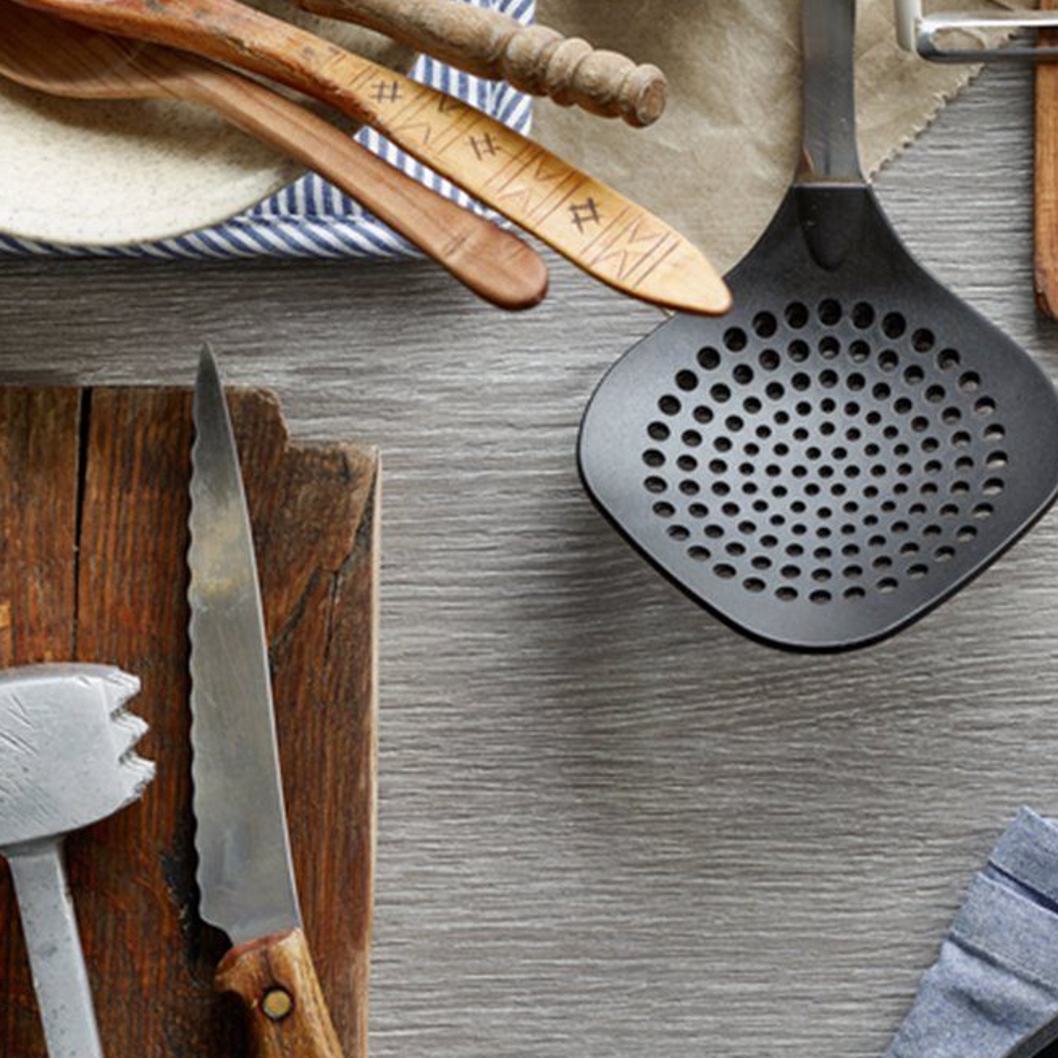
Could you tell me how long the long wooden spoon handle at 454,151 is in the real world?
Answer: about 159 mm
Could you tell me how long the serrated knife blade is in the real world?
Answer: about 152 mm
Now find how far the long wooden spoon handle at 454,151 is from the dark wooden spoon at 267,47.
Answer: about 54 mm
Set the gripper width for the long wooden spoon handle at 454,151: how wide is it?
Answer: about 17 mm
